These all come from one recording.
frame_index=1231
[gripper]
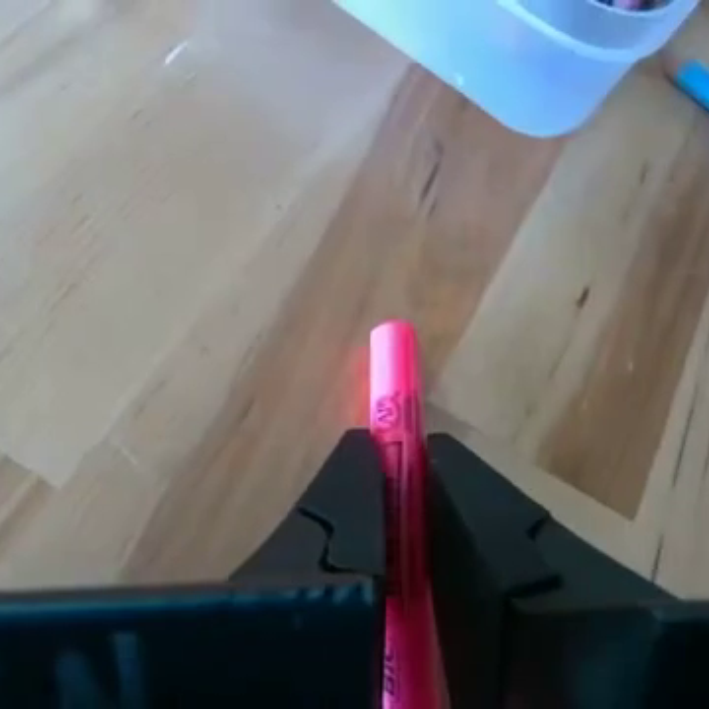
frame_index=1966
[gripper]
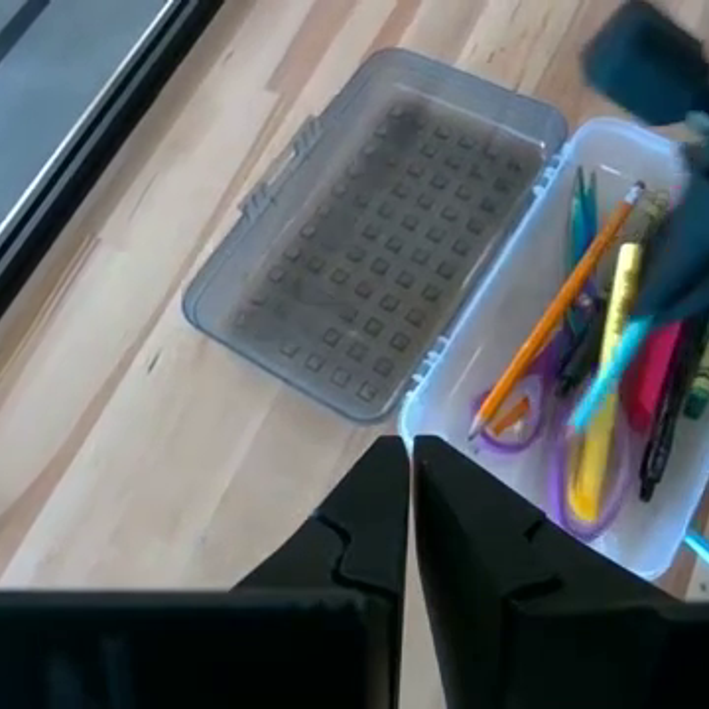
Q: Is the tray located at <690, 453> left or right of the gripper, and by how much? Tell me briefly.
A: Just about 15.4 cm to the right.
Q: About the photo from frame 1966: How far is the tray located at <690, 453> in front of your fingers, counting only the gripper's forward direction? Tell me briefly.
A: 18.4 cm in the pointing direction.
